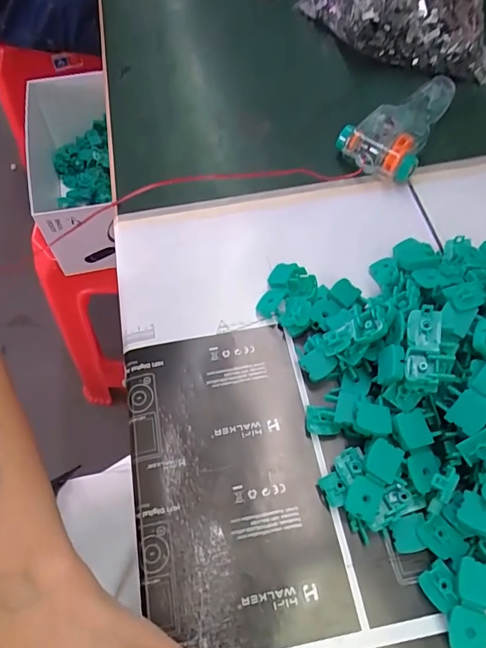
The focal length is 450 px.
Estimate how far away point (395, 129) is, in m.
0.372
